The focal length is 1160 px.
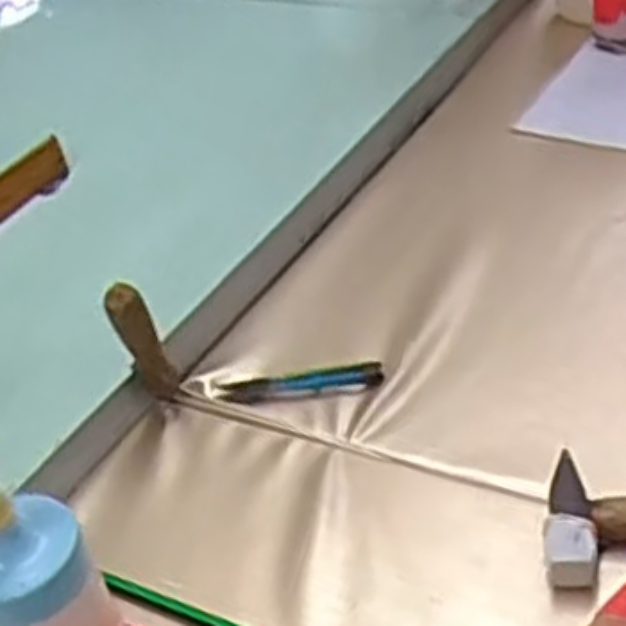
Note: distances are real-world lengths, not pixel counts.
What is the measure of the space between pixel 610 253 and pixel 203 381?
0.923 ft

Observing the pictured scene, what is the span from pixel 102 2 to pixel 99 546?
2.333 feet

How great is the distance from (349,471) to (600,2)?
1.767 feet

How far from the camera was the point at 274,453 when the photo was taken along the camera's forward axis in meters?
0.652

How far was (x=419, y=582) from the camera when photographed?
0.560 metres

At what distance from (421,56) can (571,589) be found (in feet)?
2.150

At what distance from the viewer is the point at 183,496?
63.4cm

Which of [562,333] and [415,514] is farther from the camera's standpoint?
[562,333]

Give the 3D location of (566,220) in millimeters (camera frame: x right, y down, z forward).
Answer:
(177, -64, 804)

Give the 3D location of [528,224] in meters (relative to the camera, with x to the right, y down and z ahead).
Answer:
(0.151, -0.062, 0.809)

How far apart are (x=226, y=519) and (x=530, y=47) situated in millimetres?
585

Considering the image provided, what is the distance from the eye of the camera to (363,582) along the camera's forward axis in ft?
1.851

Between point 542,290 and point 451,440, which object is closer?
point 451,440

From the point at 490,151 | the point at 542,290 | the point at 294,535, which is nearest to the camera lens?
the point at 294,535

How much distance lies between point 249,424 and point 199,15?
0.598 metres

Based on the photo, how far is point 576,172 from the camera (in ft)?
2.866

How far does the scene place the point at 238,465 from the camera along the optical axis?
0.646 meters

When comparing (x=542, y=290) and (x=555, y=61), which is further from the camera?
(x=555, y=61)

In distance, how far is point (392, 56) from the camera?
3.608ft

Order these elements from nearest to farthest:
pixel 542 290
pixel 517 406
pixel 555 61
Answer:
pixel 517 406, pixel 542 290, pixel 555 61

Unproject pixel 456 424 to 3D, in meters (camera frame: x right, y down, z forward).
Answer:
(0.081, 0.063, 0.654)

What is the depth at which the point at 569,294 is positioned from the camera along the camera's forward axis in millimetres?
735

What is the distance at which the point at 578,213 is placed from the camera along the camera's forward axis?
809mm
